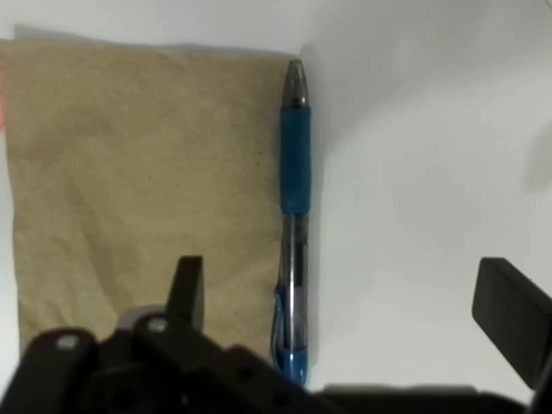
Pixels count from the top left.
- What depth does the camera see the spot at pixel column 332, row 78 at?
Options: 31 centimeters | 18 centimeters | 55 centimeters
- 18 centimeters
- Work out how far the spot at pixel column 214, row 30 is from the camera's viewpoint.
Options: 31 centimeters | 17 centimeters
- 17 centimeters
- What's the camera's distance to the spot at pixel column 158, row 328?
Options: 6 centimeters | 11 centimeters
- 11 centimeters
